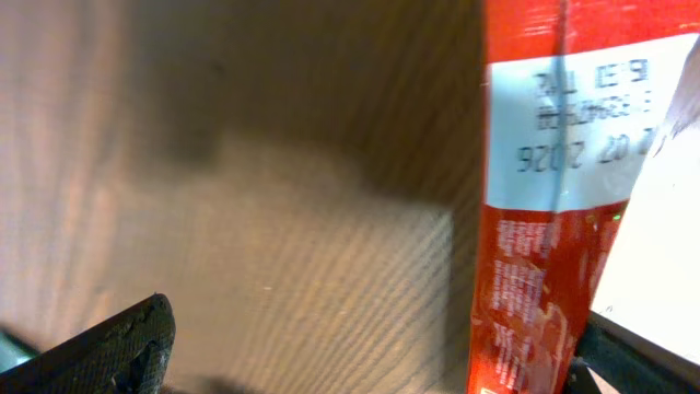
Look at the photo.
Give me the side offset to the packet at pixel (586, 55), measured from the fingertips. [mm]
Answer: 43 millimeters to the right, roughly.
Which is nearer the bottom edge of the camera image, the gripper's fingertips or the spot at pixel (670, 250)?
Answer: The gripper's fingertips are closer to the bottom edge than the spot at pixel (670, 250).
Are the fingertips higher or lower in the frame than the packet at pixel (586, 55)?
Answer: The fingertips are lower in the frame.
